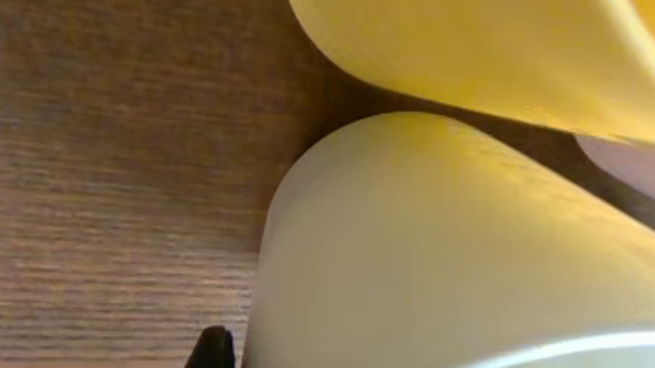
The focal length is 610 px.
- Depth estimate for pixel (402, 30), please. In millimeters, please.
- About 94 mm from the camera.
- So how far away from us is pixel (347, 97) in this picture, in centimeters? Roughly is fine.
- Pixel (347, 97) sits about 14 cm away.
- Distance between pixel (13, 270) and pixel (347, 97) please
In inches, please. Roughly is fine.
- That's roughly 3 in.
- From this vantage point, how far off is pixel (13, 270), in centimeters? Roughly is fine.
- About 13 cm.
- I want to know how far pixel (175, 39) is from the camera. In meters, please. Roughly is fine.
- Roughly 0.12 m.
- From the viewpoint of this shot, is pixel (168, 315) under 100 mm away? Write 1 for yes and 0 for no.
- 0
